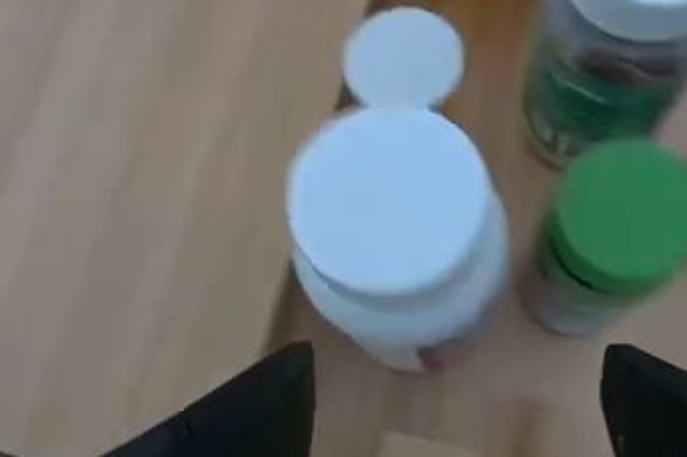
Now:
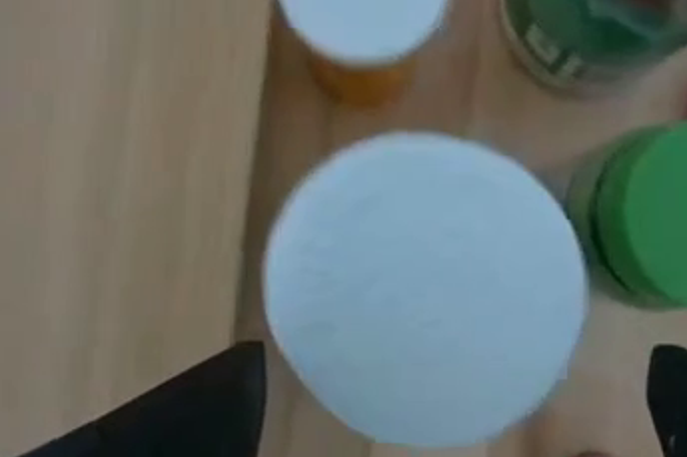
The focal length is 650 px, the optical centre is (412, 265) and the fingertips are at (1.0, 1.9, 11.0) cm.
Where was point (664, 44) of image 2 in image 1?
[628, 117]
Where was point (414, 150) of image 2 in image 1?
[388, 116]
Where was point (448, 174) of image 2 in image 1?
[406, 131]
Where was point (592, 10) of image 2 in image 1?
[558, 83]
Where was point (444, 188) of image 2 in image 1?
[403, 139]
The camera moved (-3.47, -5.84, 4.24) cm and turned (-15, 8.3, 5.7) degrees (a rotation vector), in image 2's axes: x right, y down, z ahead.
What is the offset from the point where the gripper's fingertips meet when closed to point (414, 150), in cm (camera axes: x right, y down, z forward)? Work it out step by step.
Same point in image 1: (388, 116)
Lens distortion: small
With the camera's turn undone = (388, 116) rotated by (15, -8.3, -5.7) degrees = (259, -76)
Shift in y = -76 - 150 = -226 px
Pixels from centre = -76 - 265 = -341 px
Depth = (focal length * move down - pixels from centre * move ahead) / shift = (650 * (-5.84) - (-341) * 4.24) / (-226) = (-3796 - (-1445.84)) / (-226) = -2350.16 / (-226) = 10.4 cm
Right of the camera = (x - centre x) * depth / focal length = (414 - 412) * 10.4 / 650 = 0.0 cm
Down from the camera = (y - centre y) * depth / focal length = (150 - 265) * 10.4 / 650 = -1.8 cm
Offset = (right, down, depth) - fingertips = (0.0, -1.8, 10.4) - (1.0, 1.9, 11.0) = (-1.0, -3.7, -0.6) cm
Would closing now pinch that exact spot? no
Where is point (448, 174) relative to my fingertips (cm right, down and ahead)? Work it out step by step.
Same point in image 1: (406, 131)
Lens distortion: small
With the camera's turn undone = (406, 131) rotated by (15, -8.3, -5.7) degrees = (281, -58)
Shift in y = -58 - 174 = -232 px
Pixels from centre = -58 - 265 = -323 px
Depth = (focal length * move down - pixels from centre * move ahead) / shift = (650 * (-5.84) - (-323) * 4.24) / (-232) = (-3796 - (-1369.52)) / (-232) = -2426.48 / (-232) = 10.5 cm
Right of the camera = (x - centre x) * depth / focal length = (448 - 412) * 10.5 / 650 = 0.6 cm
Down from the camera = (y - centre y) * depth / focal length = (174 - 265) * 10.5 / 650 = -1.5 cm
Offset = (right, down, depth) - fingertips = (0.6, -1.5, 10.5) - (1.0, 1.9, 11.0) = (-0.4, -3.4, -0.5) cm
Would closing now pinch that exact spot? no
